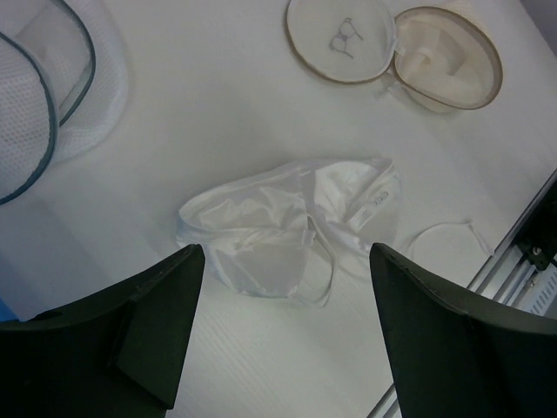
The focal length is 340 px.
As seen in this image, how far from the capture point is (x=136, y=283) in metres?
0.098

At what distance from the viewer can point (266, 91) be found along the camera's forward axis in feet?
1.389

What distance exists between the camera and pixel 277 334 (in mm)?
383

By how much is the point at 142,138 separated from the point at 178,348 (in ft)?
0.985

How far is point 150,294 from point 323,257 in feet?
1.100

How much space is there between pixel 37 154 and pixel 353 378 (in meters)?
0.406

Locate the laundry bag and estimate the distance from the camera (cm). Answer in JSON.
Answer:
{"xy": [396, 52], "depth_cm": 48.7}

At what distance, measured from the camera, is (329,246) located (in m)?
0.420

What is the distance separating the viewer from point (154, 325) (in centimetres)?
9.6

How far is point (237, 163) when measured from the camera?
0.396 m

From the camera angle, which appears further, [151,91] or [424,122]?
[424,122]

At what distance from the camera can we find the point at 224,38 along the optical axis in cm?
41.5

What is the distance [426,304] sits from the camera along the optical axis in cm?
8.8

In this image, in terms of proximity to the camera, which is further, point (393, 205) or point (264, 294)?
point (393, 205)

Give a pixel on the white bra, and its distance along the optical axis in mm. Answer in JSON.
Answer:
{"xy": [278, 230], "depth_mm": 380}

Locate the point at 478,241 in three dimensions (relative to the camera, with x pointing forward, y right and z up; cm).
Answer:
(50.7, 29.3, -4.8)

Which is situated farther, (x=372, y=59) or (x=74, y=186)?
(x=372, y=59)

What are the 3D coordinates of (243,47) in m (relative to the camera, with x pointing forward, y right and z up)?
(0.421, -0.049, 0.202)

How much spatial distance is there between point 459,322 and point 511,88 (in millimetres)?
671
